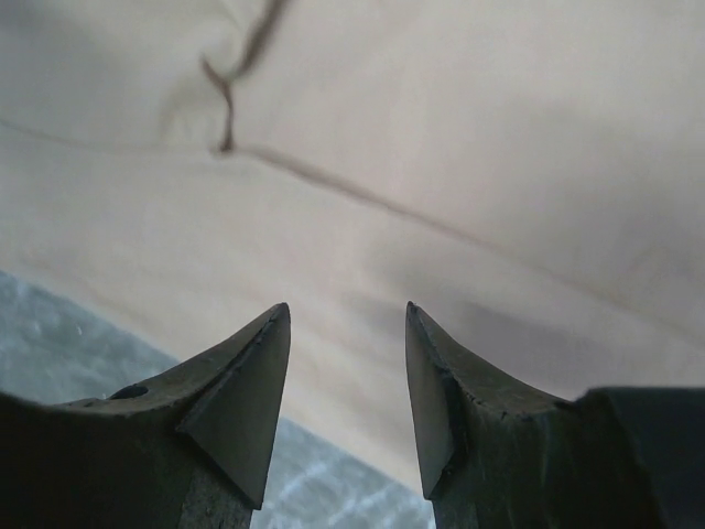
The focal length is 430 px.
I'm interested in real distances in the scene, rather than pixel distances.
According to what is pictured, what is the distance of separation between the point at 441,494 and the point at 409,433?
5.18 inches

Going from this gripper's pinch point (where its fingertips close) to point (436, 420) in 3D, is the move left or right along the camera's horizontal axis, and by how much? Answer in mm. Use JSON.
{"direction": "right", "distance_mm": 20}

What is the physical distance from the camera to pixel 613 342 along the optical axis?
0.174 meters

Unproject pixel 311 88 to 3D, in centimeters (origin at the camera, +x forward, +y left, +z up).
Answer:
(18.4, 2.1, 7.4)

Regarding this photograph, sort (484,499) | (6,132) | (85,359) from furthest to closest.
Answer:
(85,359) > (6,132) > (484,499)

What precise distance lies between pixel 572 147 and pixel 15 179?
28.8 cm

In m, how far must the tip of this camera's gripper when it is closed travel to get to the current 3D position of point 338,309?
0.056

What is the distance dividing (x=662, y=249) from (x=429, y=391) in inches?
4.85

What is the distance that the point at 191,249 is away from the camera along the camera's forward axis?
0.221 metres

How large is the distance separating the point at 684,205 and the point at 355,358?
148 mm

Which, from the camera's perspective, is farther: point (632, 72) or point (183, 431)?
point (632, 72)

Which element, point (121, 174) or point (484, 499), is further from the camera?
point (121, 174)

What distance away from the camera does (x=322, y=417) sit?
0.729 ft

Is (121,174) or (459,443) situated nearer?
(459,443)

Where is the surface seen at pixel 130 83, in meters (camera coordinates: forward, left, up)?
(0.207, 0.112, 0.087)

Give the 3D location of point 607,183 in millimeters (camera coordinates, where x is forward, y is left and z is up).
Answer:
(161, -92, 30)

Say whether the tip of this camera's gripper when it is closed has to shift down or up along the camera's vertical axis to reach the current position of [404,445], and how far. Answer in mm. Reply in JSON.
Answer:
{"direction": "down", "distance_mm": 72}

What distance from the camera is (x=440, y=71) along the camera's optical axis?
0.168 metres

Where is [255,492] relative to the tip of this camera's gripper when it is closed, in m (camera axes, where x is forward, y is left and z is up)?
(-0.047, 0.020, -0.036)

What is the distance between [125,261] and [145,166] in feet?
0.181

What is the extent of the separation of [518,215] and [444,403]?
0.116 m

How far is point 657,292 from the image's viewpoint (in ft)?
0.542

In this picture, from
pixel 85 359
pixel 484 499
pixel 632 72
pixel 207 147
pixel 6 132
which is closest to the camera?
pixel 484 499

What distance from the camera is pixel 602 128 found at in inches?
6.19

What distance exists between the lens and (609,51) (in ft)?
0.496

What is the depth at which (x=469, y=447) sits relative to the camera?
0.194 feet

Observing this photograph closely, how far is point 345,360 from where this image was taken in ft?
0.691
